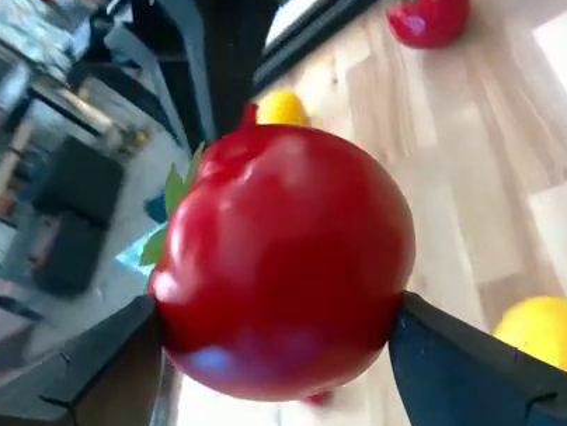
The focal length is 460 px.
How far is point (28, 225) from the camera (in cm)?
359.9
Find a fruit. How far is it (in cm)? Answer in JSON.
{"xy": [427, 14], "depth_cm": 37.5}
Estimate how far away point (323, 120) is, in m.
0.497
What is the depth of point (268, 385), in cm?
9.7
